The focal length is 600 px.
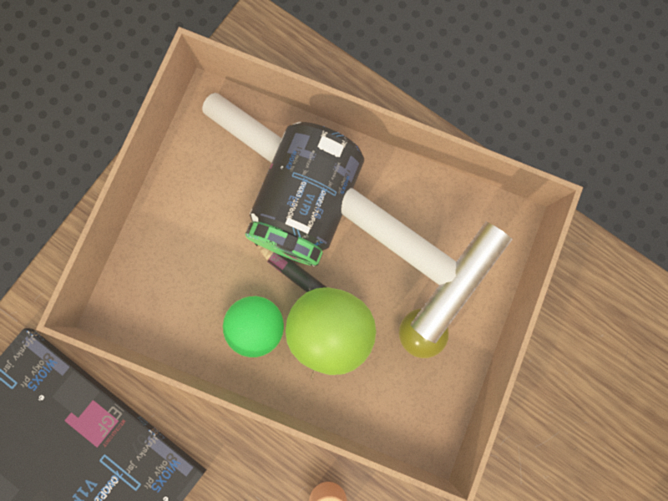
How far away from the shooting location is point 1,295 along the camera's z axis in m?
1.185

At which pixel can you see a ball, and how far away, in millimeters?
(253, 326), 539 millimeters

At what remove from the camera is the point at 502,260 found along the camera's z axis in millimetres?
612

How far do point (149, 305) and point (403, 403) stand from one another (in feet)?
0.877

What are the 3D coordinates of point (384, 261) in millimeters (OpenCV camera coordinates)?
(51, 11, 608)

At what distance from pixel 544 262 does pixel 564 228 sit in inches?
1.45

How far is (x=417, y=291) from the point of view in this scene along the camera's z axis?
1.985 feet

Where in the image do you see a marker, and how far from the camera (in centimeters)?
[291,270], 58.7 centimeters

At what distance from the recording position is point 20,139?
48.41 inches

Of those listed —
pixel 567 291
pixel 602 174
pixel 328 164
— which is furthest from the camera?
pixel 602 174

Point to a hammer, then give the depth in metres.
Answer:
(390, 231), 0.530 metres

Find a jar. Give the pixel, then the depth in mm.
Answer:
(305,192), 523 mm

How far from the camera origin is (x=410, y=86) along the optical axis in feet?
4.174

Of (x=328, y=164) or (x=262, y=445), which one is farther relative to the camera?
(x=262, y=445)

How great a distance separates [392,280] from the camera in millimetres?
606

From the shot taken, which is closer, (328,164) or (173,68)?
(328,164)

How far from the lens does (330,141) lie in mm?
530

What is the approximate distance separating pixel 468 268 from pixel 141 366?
0.956 ft

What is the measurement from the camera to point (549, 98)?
1.279 metres

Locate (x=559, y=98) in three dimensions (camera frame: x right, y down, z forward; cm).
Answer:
(47.9, -32.3, 128.0)

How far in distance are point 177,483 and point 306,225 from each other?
269 mm
